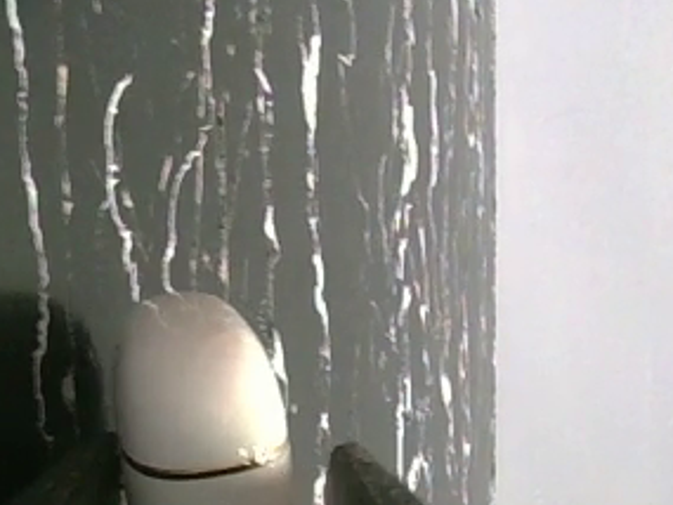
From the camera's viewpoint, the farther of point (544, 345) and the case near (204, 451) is point (544, 345).
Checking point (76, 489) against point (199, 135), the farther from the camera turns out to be point (199, 135).
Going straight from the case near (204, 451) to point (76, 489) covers 1.7 centimeters.
